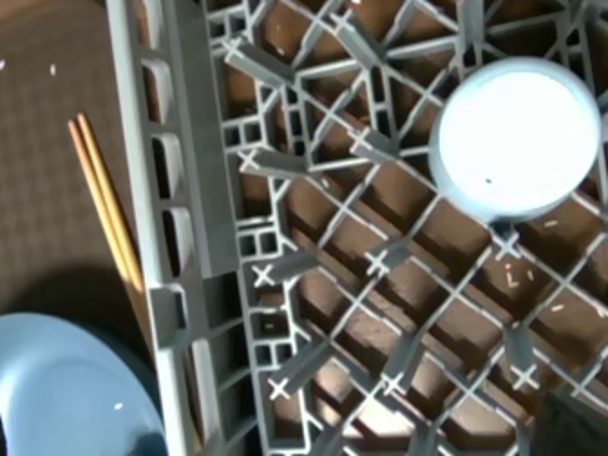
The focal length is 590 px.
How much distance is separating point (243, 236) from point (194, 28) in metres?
0.126

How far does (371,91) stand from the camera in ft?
1.079

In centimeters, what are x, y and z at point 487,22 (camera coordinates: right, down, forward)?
(9.6, -10.8, 31.3)

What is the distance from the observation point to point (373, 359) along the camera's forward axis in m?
0.349

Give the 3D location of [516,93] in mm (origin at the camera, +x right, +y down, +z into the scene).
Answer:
(78, -49, 219)

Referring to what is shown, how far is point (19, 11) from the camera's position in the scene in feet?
1.357

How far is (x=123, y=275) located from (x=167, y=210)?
0.113 meters

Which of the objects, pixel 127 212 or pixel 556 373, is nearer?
pixel 556 373

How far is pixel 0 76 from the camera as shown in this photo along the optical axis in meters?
0.419

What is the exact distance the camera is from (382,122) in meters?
0.331

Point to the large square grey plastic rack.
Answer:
(241, 142)

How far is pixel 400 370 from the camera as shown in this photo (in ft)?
0.960

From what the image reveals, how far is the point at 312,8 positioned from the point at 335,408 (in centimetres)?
24.0

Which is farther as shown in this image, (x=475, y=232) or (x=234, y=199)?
(x=234, y=199)

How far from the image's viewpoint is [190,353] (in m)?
0.310

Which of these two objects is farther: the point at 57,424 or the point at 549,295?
the point at 57,424

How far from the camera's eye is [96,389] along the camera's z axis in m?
0.400

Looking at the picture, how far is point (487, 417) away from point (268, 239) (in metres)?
0.159
